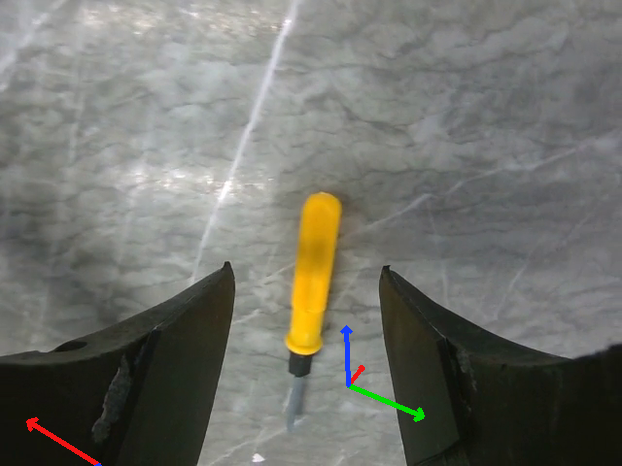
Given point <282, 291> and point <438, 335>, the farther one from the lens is point <282, 291>.
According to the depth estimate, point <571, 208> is 16.5 centimeters from the camera.
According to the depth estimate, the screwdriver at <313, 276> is 17.4 centimeters from the camera.
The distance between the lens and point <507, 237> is 17.3 centimeters.
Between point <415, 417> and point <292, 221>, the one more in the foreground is point <415, 417>.
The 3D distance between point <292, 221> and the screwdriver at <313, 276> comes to 2.8 centimeters.
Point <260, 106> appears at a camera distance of 16.2 centimeters.
